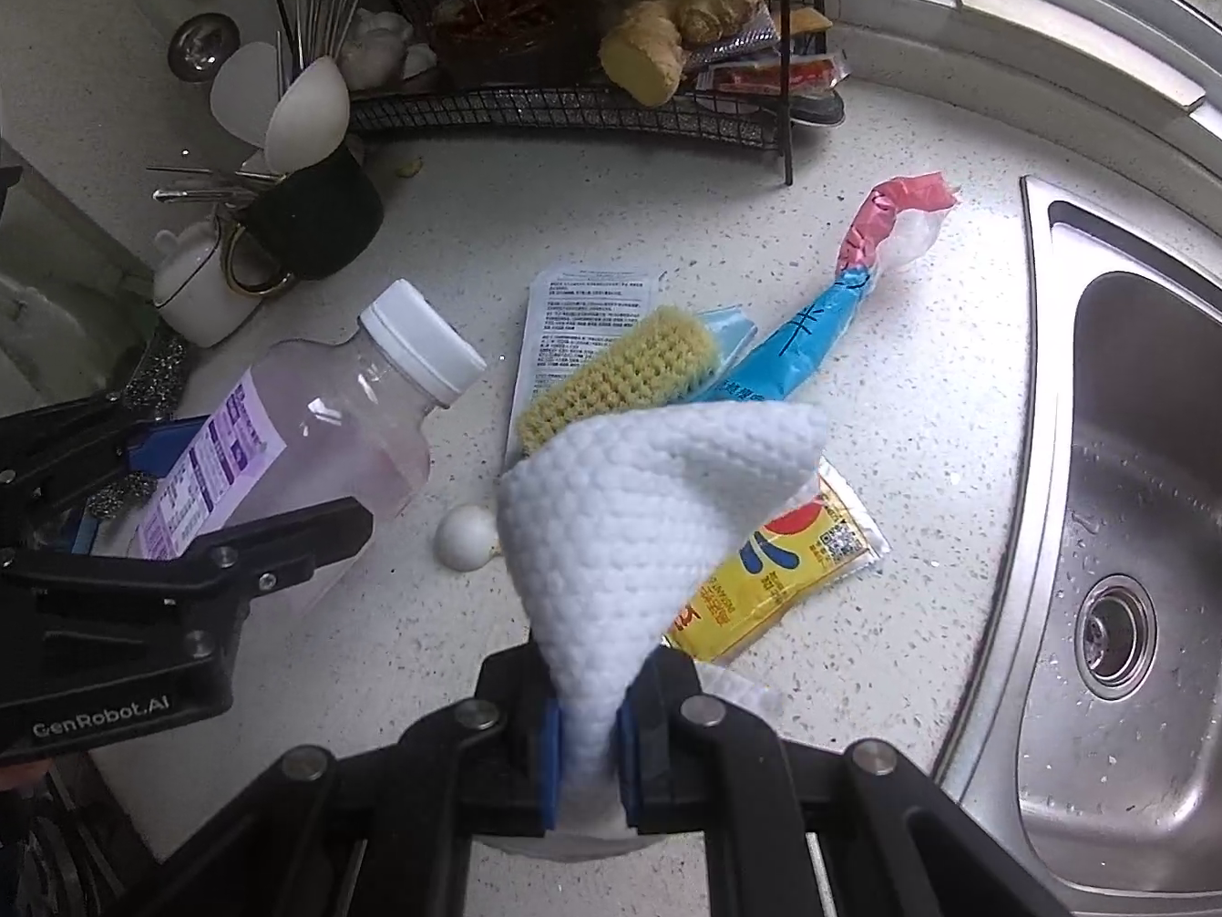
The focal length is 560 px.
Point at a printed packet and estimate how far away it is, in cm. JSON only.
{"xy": [580, 314], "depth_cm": 26.2}
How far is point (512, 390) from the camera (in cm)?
25.8
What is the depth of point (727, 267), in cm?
26.0
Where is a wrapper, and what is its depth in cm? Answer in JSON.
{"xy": [843, 293], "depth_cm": 21.8}
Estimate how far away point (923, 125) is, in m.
0.259
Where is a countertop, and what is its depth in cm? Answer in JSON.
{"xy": [944, 405], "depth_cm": 21.2}
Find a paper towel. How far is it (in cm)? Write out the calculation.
Pixel: (643, 513)
Endpoints: (518, 462), (692, 596)
Apparent size = sqrt((692 - 518)^2 + (596 - 462)^2) = 220 px
Physical size: about 4.0 cm
Distance from the camera = focal length * physical size / apparent size = 560 * 4.0 / 220 = 10.2 cm
